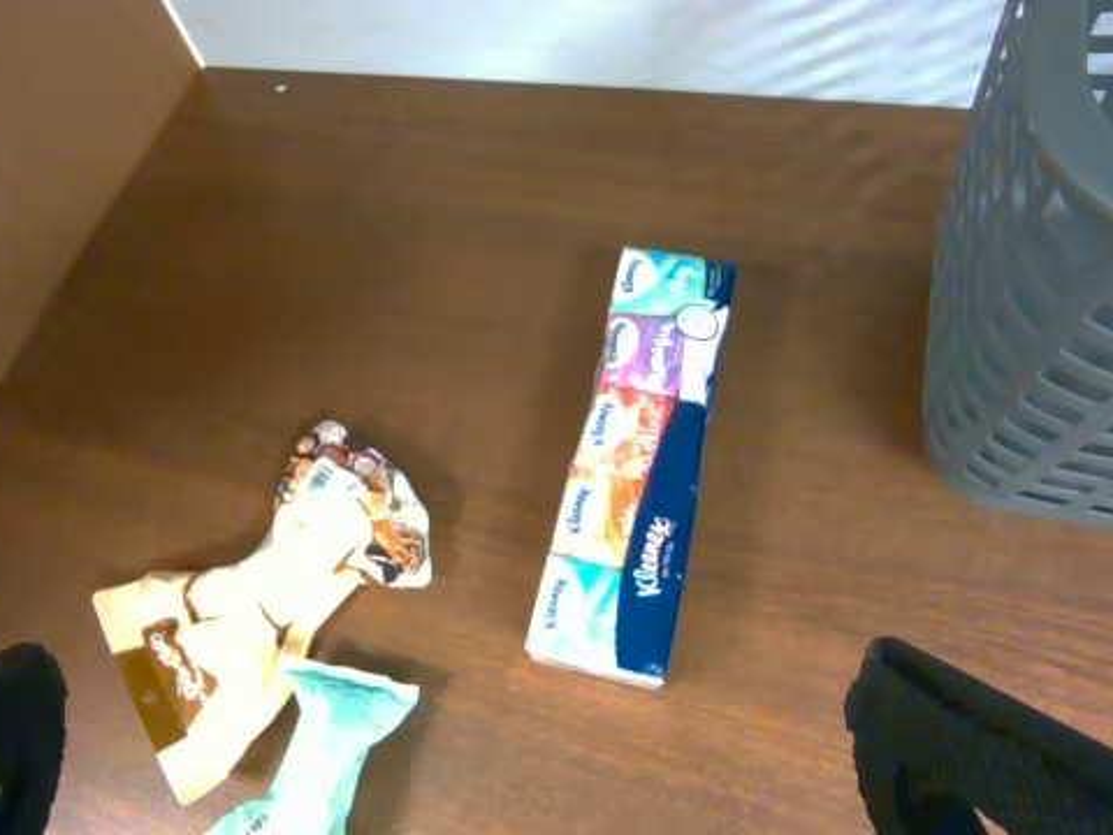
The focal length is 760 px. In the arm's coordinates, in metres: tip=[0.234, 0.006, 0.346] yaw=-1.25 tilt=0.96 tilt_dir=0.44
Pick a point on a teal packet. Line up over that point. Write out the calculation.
Teal packet: pixel (358, 703)
Where the gripper would land: (601, 793)
Offset right in the image ≈ -0.133 m
Offset up in the image ≈ 0.046 m
Image right, in the arm's axes = (cos(yaw), sin(yaw)) = (cos(-1.25), sin(-1.25)) = (0.315, -0.949)
Image up, in the arm's axes = (-sin(yaw), cos(yaw)) = (0.949, 0.315)
Move = offset right · image right + offset up · image up = -0.133 · (0.315, -0.949) + 0.046 · (0.949, 0.315) = (0.002, 0.141) m
Target = tip + move = (0.234, 0.006) + (0.002, 0.141) = (0.236, 0.147) m
Distance to move = √(0.002² + 0.141²) = 0.141 m
Lined up to begin with (within 0.02 m)? 0.141 ≥ 0.02, so no
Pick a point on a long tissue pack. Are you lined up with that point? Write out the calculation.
Long tissue pack: pixel (606, 613)
Where the gripper would land: (601, 793)
Offset right in the image ≈ 0.011 m
Offset up in the image ≈ 0.084 m
Image right, in the arm's axes = (cos(yaw), sin(yaw)) = (cos(-1.25), sin(-1.25)) = (0.315, -0.949)
Image up, in the arm's axes = (-sin(yaw), cos(yaw)) = (0.949, 0.315)
Move = offset right · image right + offset up · image up = 0.011 · (0.315, -0.949) + 0.084 · (0.949, 0.315) = (0.083, 0.016) m
Target = tip + move = (0.234, 0.006) + (0.083, 0.016) = (0.317, 0.022) m
Distance to move = √(0.083² + 0.016²) = 0.085 m
Lined up (within 0.02 m)? 0.085 ≥ 0.02, so no
